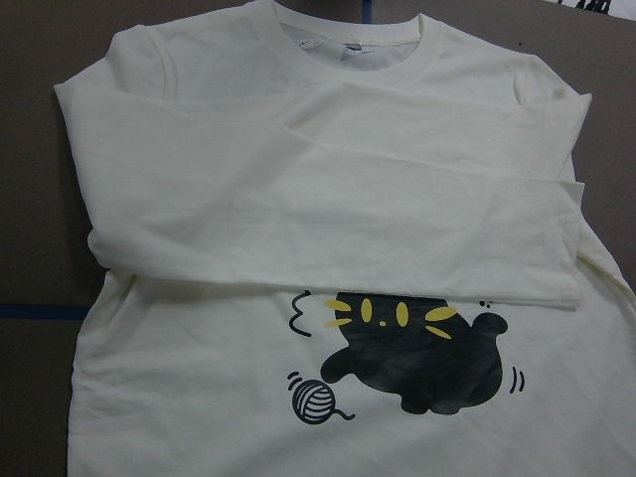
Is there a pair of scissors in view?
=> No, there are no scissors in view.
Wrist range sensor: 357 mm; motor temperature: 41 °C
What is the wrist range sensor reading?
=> 357 mm
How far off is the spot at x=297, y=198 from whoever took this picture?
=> 39.1 centimetres
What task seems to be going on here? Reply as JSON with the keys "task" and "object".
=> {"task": "folding", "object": "white long-sleeved shirt"}
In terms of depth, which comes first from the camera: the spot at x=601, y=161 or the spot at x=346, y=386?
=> The spot at x=346, y=386
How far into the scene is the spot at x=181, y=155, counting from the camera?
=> 38.1 centimetres
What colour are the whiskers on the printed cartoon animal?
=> Yellow
